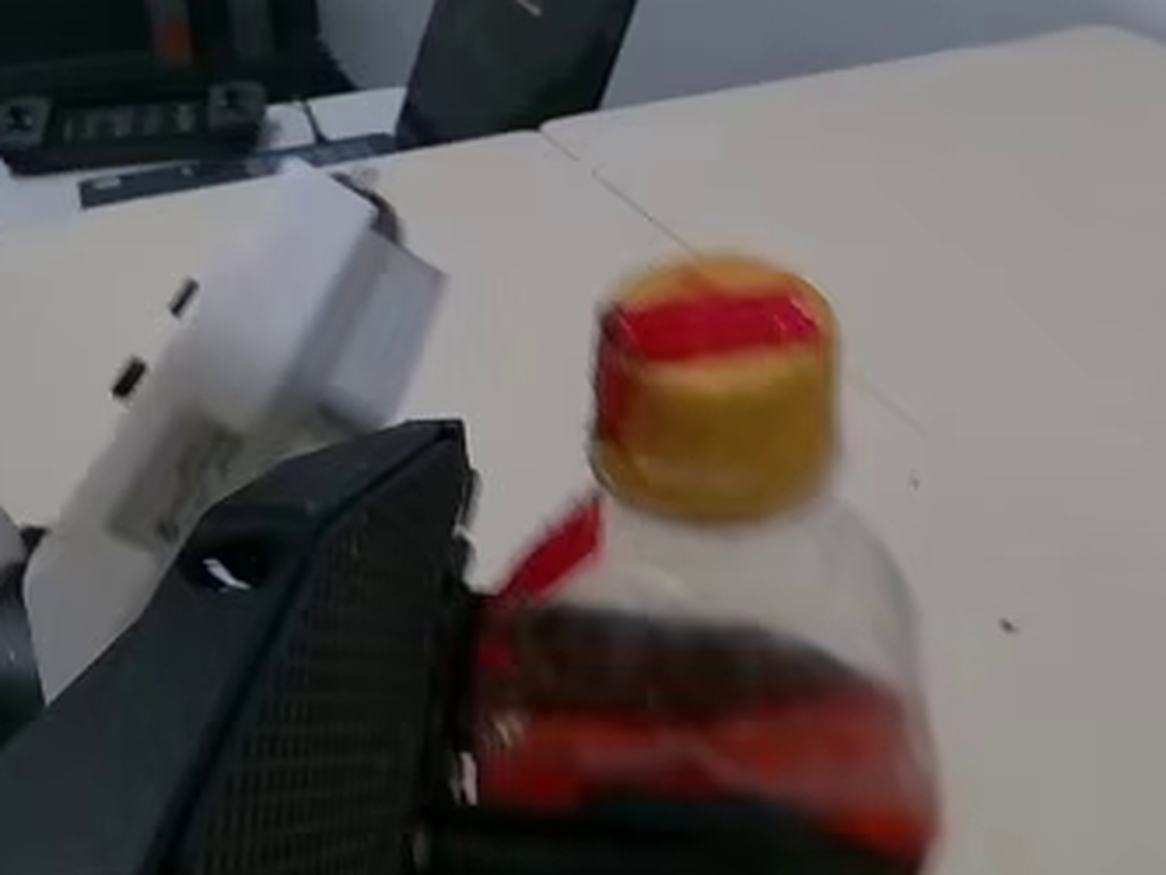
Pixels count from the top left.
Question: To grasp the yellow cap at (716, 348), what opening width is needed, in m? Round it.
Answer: 0.03 m

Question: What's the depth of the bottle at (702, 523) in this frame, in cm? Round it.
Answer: 17 cm

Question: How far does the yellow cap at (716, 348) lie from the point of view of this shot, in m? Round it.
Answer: 0.16 m

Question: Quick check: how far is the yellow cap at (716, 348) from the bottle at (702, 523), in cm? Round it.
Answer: 2 cm

